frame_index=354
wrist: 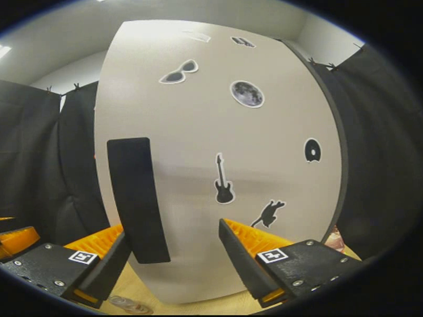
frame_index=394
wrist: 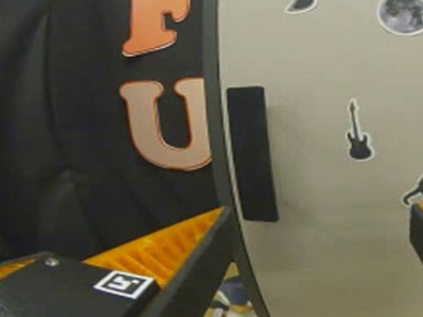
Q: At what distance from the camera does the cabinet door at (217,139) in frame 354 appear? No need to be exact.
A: 18 cm
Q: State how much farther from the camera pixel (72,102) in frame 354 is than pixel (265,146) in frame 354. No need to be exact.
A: 64 cm
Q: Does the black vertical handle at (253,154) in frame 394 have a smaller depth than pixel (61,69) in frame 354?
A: yep
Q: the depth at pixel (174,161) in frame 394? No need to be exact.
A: 102 cm
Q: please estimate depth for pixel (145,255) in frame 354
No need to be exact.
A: 11 cm
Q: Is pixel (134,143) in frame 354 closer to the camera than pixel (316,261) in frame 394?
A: yep
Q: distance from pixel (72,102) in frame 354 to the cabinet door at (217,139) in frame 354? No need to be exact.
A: 126 cm
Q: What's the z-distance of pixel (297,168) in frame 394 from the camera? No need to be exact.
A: 31 cm
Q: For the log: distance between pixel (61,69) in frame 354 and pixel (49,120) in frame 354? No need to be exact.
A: 137 cm
